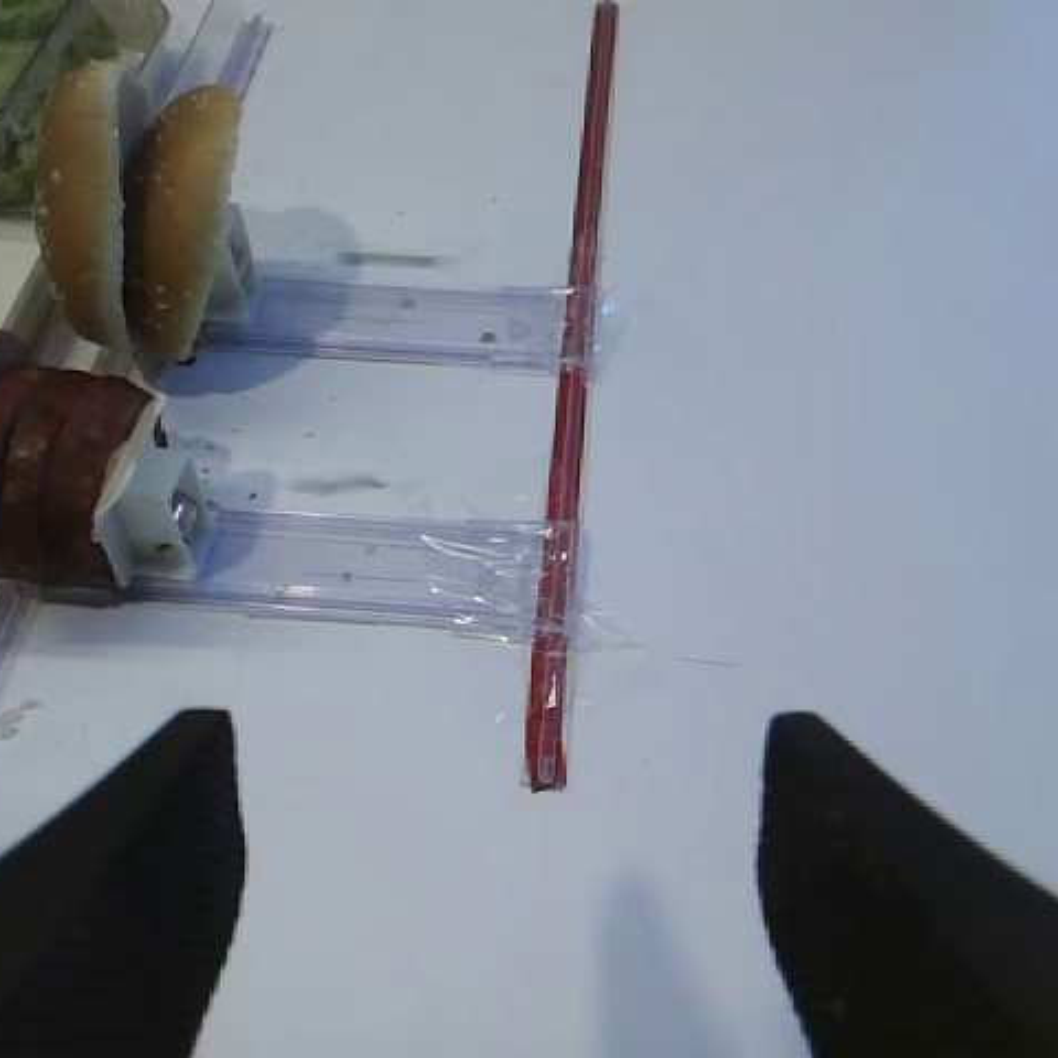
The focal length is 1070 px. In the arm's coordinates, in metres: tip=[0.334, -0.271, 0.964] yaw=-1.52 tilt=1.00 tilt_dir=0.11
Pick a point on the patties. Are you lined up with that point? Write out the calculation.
Patties: pixel (9, 459)
Where the gripper would land if it went straight down: (564, 1050)
Gap right in the image ≈ -0.143 m
Gap up in the image ≈ 0.136 m
Image right, in the arm's axes = (cos(yaw), sin(yaw)) = (cos(-1.52), sin(-1.52)) = (0.051, -0.999)
Image up, in the arm's axes = (-sin(yaw), cos(yaw)) = (0.999, 0.051)
Move = gap right * image right + gap up * image up = -0.143 * (0.051, -0.999) + 0.136 * (0.999, 0.051) = (0.129, 0.150) m
New position = tip + move = (0.334, -0.271) + (0.129, 0.150) = (0.463, -0.121) m
Distance to move = sqrt(0.129^2 + 0.150^2) = 0.198 m
Lined up (within 0.02 m)? 0.198 >= 0.02, so no
